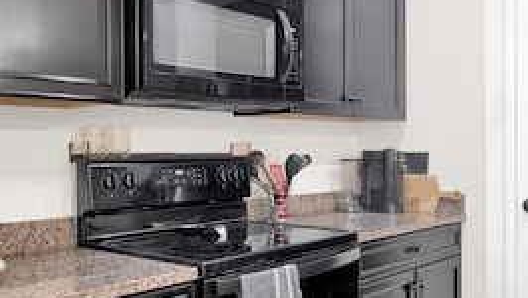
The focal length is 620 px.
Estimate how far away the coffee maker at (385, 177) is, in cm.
313.3
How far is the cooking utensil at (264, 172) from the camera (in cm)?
269.5
